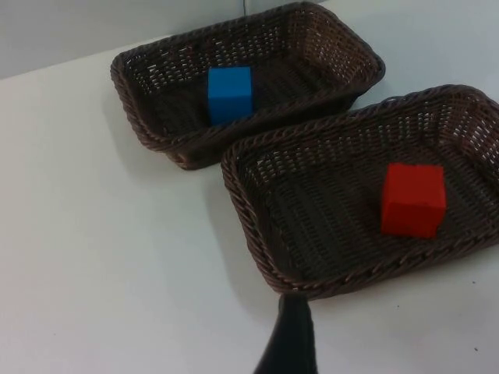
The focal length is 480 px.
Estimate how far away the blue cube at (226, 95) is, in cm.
52.4
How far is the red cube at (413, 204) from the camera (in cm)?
45.3
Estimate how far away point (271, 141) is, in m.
0.490
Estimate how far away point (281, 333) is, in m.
0.095
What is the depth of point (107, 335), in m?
0.425
